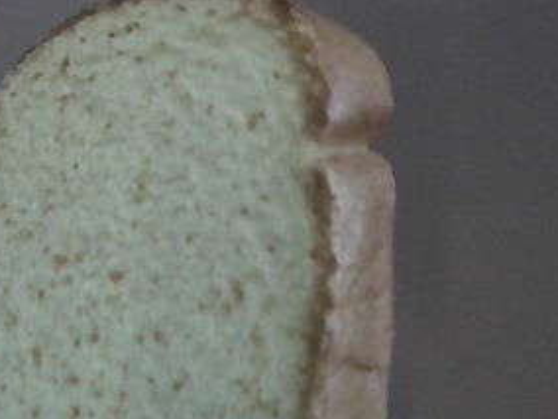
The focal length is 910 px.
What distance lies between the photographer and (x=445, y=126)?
0.296 m

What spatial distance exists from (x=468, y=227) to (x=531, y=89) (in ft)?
0.152

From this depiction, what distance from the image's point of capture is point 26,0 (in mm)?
395

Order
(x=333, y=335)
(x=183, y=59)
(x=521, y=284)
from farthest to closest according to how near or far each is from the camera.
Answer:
(x=521, y=284) → (x=183, y=59) → (x=333, y=335)

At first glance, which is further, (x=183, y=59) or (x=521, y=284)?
(x=521, y=284)

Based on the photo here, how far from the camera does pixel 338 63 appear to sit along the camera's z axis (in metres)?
0.154

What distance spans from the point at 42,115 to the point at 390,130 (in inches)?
5.44

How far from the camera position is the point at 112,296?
180mm

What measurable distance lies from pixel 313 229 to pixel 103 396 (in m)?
0.061

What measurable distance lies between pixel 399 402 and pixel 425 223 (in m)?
0.056

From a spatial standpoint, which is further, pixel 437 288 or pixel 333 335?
pixel 437 288

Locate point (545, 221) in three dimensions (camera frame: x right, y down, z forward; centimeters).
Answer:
(7.8, 0.3, 27.8)

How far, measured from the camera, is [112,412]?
177mm

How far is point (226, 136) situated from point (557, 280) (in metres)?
0.146

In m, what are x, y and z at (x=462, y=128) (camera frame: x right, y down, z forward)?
(0.058, -0.026, 0.293)

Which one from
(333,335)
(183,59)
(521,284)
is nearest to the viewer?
(333,335)

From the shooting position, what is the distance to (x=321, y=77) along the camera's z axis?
153mm

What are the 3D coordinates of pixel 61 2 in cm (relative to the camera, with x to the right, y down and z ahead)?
(-9.4, -9.0, 38.4)

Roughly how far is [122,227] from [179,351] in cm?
2.9

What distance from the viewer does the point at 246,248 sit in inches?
6.23

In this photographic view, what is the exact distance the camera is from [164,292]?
0.171 metres

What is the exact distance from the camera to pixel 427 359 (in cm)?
29.0

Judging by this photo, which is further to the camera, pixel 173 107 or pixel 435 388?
pixel 435 388
